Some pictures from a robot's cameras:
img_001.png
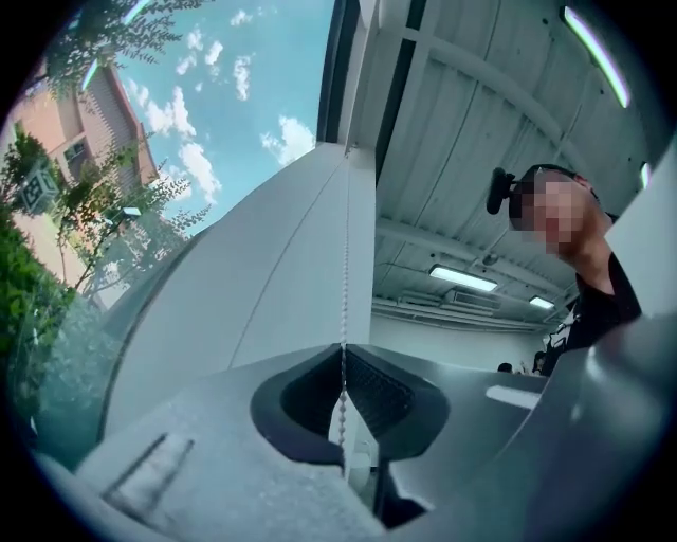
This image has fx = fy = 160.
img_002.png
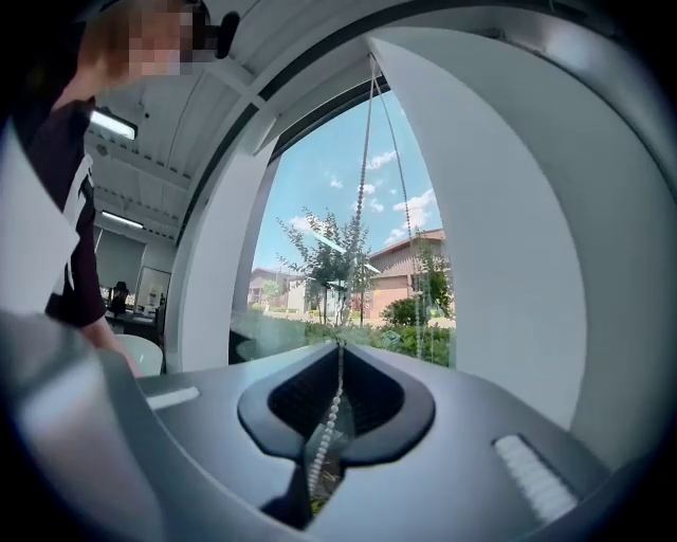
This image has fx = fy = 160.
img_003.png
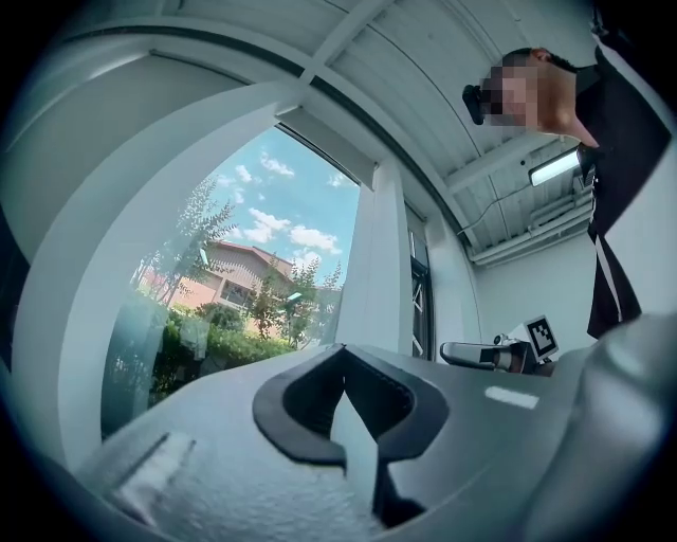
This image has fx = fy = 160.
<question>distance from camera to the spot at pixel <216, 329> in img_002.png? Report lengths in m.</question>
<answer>0.52 m, roughly.</answer>
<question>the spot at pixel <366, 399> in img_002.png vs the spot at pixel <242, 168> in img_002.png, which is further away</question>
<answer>The spot at pixel <242, 168> in img_002.png is further.</answer>
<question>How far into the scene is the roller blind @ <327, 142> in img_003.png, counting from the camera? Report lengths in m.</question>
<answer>It's about 0.88 m away.</answer>
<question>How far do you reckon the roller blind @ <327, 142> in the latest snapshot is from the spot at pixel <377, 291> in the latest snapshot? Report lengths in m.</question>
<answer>I'd say 0.97 m.</answer>
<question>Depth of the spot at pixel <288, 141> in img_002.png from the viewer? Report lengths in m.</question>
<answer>1.11 m or so.</answer>
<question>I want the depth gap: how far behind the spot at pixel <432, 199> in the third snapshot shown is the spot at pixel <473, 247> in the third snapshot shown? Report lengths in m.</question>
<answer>by 0.53 m</answer>
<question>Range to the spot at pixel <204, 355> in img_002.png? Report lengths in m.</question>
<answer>Looks like 0.46 m.</answer>
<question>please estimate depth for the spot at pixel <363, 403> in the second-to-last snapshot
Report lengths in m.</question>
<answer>The spot at pixel <363, 403> in the second-to-last snapshot sits about 0.07 m away.</answer>
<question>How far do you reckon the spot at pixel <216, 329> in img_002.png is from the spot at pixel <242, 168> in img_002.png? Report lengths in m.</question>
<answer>Looks like 0.79 m.</answer>
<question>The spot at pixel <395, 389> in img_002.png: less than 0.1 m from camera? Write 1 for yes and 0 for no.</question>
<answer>1</answer>
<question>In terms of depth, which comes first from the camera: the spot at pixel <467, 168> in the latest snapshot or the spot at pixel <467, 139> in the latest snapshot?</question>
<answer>The spot at pixel <467, 139> in the latest snapshot.</answer>
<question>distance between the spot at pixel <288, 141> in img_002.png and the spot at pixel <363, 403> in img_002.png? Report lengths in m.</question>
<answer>About 1.61 m, straight-line.</answer>
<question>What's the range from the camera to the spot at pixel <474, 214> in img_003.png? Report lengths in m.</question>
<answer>Somewhere near 1.69 m.</answer>
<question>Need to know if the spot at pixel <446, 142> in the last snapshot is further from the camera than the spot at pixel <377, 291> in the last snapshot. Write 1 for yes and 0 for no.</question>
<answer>1</answer>
